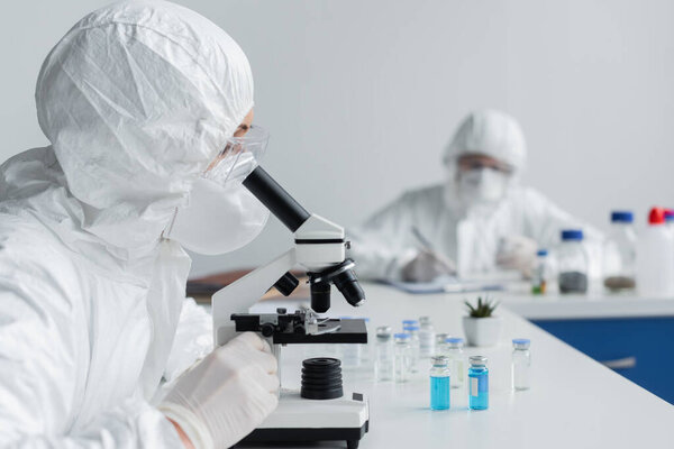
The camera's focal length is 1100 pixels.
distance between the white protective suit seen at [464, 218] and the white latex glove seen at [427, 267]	0.51 meters
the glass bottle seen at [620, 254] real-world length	0.14 meters
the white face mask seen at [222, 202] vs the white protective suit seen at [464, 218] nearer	the white face mask
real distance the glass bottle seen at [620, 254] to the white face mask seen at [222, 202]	0.90 meters
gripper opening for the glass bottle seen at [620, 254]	0.06 meters
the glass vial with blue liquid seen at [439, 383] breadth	0.02 meters
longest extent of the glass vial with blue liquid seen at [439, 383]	0.06 meters
